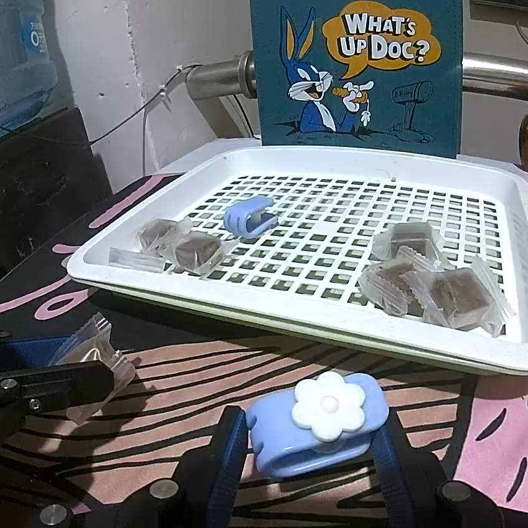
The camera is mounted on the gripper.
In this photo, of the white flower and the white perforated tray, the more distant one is the white perforated tray.
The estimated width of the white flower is 2 cm.
